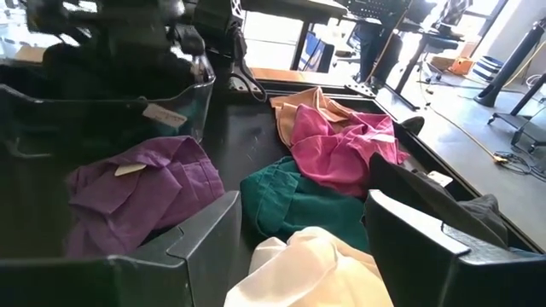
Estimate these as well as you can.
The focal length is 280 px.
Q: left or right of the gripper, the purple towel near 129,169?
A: left
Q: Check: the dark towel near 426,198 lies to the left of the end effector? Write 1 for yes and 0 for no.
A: 0
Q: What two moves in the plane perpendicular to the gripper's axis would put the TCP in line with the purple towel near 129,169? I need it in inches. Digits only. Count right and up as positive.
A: -6.7, -2.5
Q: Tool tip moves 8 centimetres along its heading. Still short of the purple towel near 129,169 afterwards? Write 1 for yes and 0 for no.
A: 1
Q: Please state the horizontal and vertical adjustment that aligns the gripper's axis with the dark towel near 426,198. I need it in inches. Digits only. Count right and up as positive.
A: 6.1, -3.8
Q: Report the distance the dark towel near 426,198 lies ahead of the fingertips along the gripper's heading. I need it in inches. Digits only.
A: 6.8
